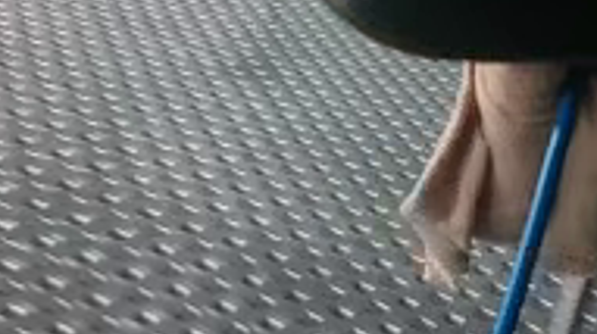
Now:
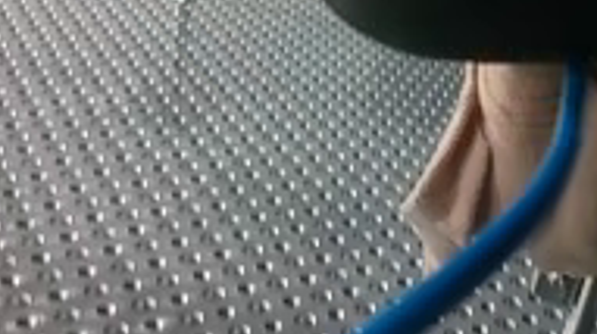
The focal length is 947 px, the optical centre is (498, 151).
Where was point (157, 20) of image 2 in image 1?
out of view
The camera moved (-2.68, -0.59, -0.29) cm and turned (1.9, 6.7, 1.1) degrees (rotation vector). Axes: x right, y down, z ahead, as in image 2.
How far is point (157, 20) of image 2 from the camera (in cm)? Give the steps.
Same point in image 1: out of view, so can't triangulate
Estimated depth ≈ 68.0 cm
